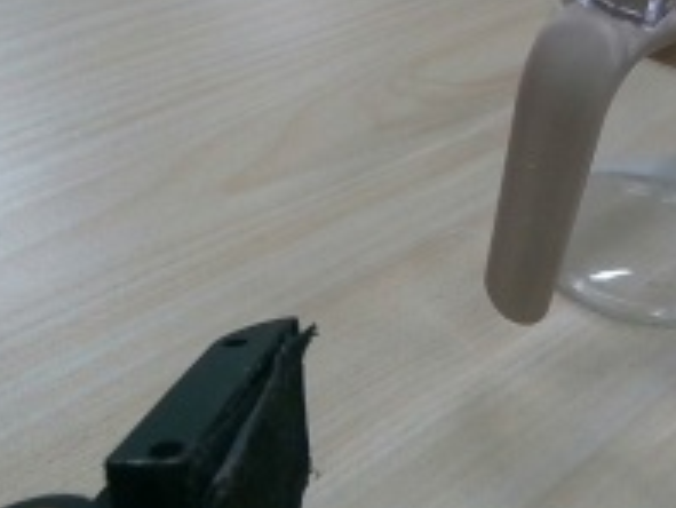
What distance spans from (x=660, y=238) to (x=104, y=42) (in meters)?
0.222

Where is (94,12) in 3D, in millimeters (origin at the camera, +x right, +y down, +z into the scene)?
(-92, -94, 322)

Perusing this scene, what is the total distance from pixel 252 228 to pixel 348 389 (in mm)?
65

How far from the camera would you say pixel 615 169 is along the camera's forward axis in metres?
0.166

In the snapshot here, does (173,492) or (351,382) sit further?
(351,382)

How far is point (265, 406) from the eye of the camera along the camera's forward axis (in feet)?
0.281

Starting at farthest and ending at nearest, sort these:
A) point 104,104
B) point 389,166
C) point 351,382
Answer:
point 104,104, point 389,166, point 351,382

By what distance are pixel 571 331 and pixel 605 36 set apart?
0.089 metres

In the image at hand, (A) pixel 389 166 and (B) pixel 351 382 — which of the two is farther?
(A) pixel 389 166

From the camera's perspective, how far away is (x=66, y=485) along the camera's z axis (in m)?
0.168

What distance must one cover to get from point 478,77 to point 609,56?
160mm

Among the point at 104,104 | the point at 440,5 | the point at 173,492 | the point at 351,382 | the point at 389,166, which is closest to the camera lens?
the point at 173,492

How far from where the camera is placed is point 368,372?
0.610 feet

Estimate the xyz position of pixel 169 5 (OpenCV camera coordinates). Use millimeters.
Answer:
(-65, -99, 325)

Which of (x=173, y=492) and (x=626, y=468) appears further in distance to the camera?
(x=626, y=468)

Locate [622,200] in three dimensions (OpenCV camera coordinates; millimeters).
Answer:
(68, -13, 170)

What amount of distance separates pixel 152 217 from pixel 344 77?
0.312ft

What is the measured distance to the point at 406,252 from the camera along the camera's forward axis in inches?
8.53

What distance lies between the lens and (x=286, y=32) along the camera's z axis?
1.012 ft

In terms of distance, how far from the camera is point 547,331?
0.632 feet

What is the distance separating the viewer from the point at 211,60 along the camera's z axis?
29.5 centimetres

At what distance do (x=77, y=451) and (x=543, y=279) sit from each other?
0.110m

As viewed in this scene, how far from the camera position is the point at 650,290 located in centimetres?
18.3
